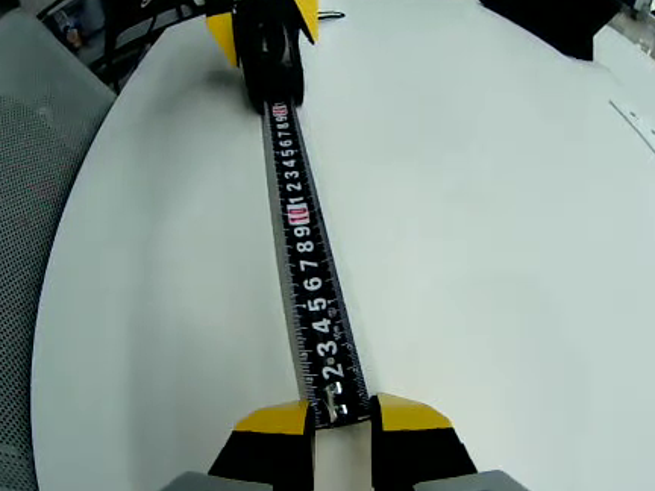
> I'd like the distance from the camera to the spot at <97, 311>. (Unit: metres) Tell me briefly.
Approximately 0.155 m.
> I'd like the distance from the camera to the spot at <602, 282>. (Unit: metres) Tell me briefly.
Approximately 0.138 m.
> I'd like the distance from the camera to the spot at <166, 387>. (Unit: metres) Tell me briefly.
Approximately 0.131 m.
> I'd like the distance from the camera to the spot at <581, 170>. (Unit: metres) Tell me briefly.
Approximately 0.184 m.
